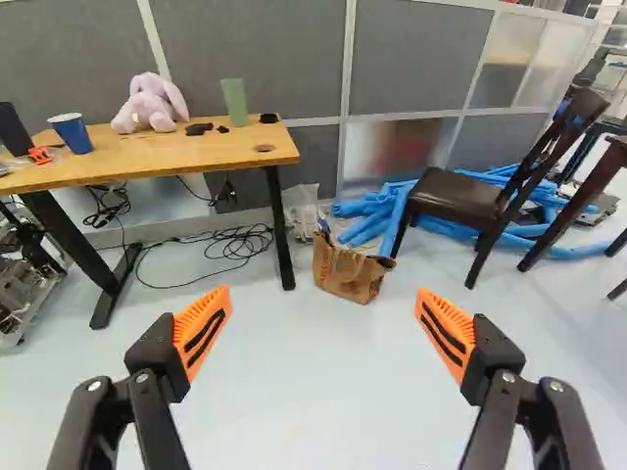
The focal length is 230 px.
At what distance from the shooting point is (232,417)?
2.608 ft

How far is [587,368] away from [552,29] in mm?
1859

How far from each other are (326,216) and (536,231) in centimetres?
132.3

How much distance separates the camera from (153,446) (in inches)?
3.13

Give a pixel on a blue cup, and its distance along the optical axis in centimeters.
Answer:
(71, 135), 71.1 centimeters

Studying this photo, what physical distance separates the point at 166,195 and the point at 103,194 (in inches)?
11.55

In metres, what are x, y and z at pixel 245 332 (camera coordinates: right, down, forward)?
(-0.341, 0.391, 1.029)

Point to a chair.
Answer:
(447, 193)

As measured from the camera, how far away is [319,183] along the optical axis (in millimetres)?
1571

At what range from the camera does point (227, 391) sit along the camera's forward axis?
0.854 metres

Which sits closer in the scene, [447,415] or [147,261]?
[447,415]

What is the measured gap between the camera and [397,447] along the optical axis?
29.31 inches

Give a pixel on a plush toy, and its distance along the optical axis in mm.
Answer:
(149,103), 891 mm

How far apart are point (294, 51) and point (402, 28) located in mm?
550

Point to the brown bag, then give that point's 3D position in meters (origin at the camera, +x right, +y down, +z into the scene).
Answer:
(348, 271), at (0.118, 0.128, 1.080)

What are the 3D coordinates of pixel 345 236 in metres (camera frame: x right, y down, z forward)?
(0.143, -0.048, 1.476)

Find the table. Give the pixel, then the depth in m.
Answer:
(212,155), 0.763 m

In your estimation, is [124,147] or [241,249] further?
[241,249]

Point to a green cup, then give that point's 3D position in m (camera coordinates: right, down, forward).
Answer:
[236, 101], at (-0.348, -0.578, 0.938)

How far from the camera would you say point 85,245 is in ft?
3.293

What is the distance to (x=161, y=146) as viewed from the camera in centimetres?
81.1

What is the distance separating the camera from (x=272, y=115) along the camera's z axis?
1084mm

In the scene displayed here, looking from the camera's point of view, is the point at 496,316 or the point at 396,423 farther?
the point at 496,316
